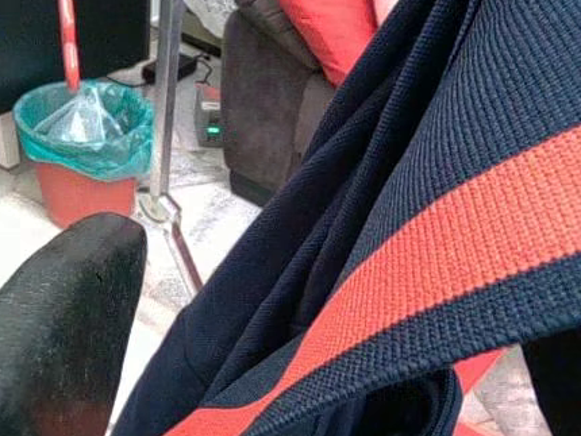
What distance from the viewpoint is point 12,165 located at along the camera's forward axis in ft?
3.951

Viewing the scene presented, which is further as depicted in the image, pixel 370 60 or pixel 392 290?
pixel 370 60

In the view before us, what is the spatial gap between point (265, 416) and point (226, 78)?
3.769ft

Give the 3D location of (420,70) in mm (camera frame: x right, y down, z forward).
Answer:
(18, -20, 73)

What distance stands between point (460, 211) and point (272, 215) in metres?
0.062

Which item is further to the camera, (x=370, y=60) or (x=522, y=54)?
(x=370, y=60)

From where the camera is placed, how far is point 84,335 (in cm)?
7.1

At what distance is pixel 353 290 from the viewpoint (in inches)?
2.49

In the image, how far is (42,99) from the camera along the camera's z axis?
3.464 ft

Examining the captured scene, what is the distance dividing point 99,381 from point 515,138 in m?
0.062

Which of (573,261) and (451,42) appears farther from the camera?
(451,42)

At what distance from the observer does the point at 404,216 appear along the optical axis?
0.202ft

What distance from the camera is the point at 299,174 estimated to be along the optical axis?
0.102 m

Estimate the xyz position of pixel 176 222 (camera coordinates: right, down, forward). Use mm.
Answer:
(-172, 7, 833)

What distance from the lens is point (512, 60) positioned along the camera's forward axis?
0.058 m

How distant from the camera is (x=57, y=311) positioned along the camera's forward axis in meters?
0.067

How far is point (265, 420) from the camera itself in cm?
6.4

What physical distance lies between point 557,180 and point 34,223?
1.202 metres

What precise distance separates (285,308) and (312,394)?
0.162ft

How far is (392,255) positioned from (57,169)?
1.049 m

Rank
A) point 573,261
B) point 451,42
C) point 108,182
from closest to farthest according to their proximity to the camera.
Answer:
point 573,261, point 451,42, point 108,182

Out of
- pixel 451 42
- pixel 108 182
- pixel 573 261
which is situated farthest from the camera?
pixel 108 182

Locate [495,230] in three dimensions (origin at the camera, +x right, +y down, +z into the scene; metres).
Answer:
(0.020, 0.001, 0.053)
